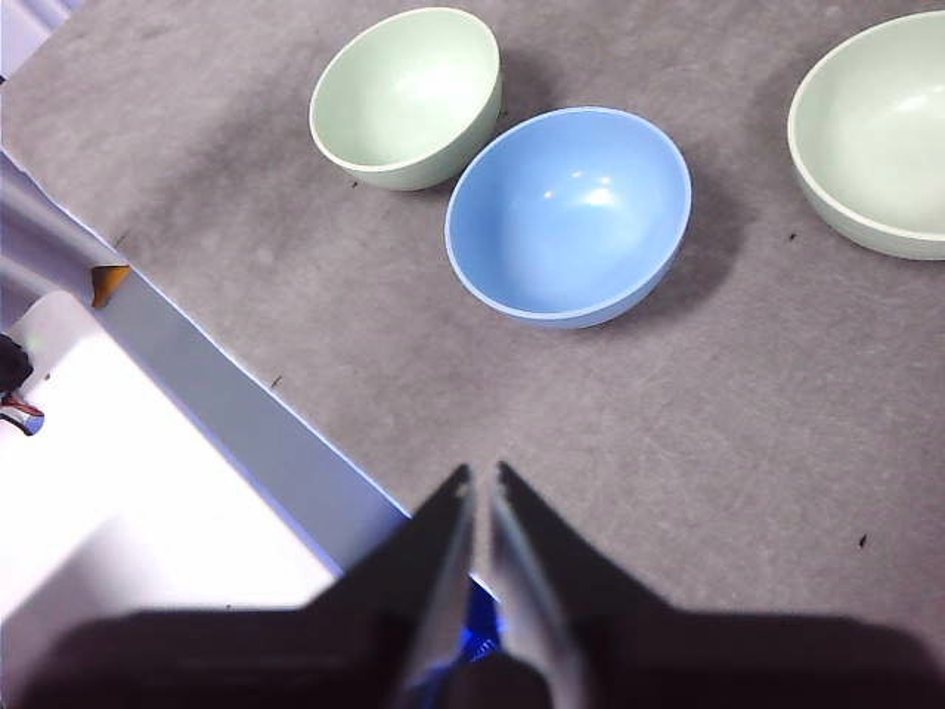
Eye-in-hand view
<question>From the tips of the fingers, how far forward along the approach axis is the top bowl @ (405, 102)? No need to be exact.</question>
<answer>~41 centimeters</answer>
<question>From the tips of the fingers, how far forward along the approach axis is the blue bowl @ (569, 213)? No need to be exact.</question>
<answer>~31 centimeters</answer>
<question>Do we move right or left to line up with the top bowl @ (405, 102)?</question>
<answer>left</answer>
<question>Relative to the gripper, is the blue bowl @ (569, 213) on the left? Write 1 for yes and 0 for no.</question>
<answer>0</answer>
